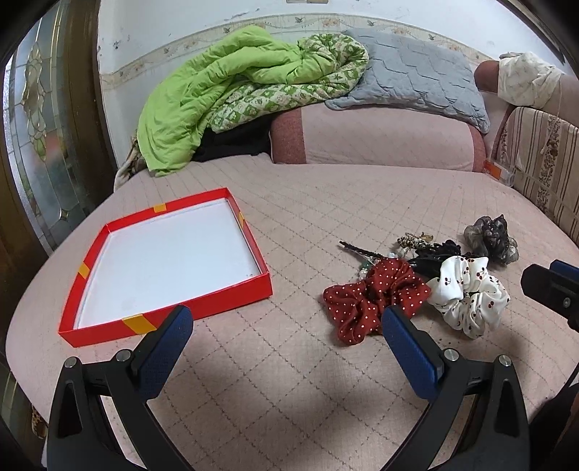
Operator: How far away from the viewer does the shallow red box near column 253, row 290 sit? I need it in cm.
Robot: 20.4cm.
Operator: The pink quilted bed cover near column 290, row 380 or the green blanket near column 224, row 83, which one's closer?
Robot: The pink quilted bed cover.
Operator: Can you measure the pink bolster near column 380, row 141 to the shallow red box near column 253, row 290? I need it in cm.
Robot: 59.8cm.
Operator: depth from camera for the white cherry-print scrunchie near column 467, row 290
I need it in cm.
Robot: 15.0cm.
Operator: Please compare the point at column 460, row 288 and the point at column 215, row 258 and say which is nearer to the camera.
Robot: The point at column 460, row 288.
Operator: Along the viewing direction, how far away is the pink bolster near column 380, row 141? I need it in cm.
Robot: 58.0cm.
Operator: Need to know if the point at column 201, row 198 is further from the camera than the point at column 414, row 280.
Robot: Yes.
